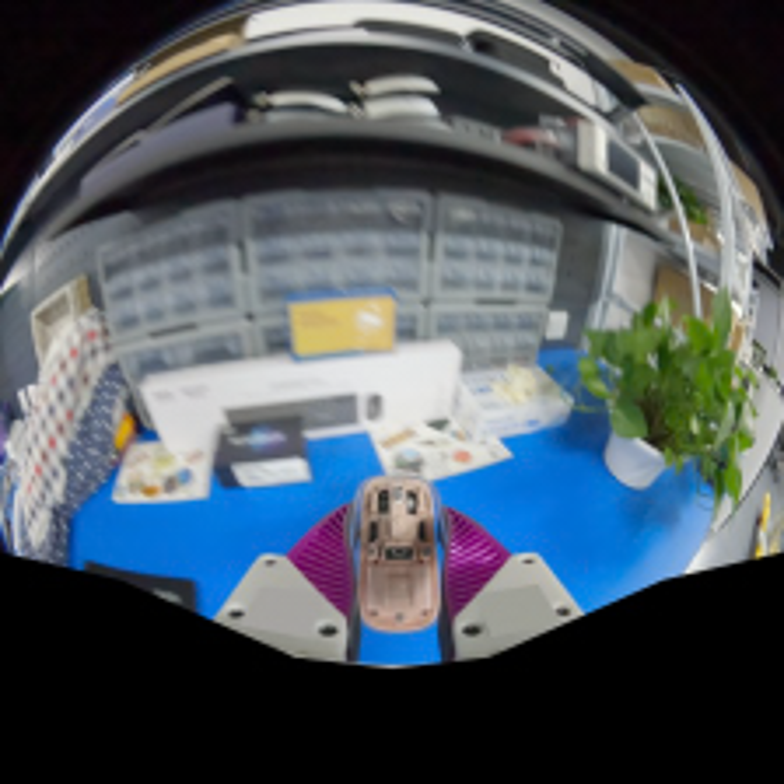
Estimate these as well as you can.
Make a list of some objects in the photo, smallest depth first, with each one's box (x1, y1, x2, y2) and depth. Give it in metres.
- clear plastic box: [98, 203, 245, 343], 0.359 m
- sticker sheet: [112, 441, 214, 504], 0.389 m
- clear plastic box: [245, 189, 430, 315], 0.394 m
- black box: [214, 413, 312, 486], 0.408 m
- yellow box: [287, 294, 396, 357], 0.422 m
- clear plastic box: [112, 318, 256, 427], 0.443 m
- clear plastic box: [430, 196, 564, 304], 0.477 m
- clear plastic box: [455, 368, 574, 441], 0.480 m
- sticker sheet: [371, 420, 511, 480], 0.496 m
- white keyboard box: [140, 340, 462, 452], 0.502 m
- clear plastic box: [256, 301, 427, 354], 0.515 m
- clear plastic box: [430, 301, 550, 371], 0.578 m

